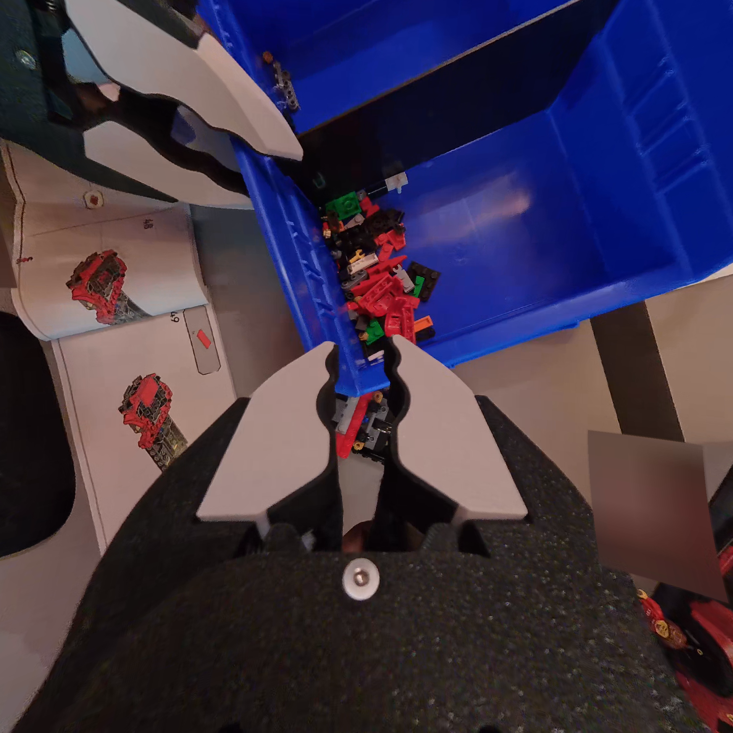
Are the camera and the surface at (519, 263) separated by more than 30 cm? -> No.
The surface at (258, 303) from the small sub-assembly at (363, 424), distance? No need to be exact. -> Just about 13 cm.
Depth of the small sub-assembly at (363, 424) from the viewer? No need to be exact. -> 23 cm.
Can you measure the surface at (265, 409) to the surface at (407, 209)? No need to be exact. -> Close to 21 cm.
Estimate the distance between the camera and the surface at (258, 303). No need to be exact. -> 25 cm from the camera.
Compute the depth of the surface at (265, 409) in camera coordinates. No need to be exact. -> Approximately 9 cm.
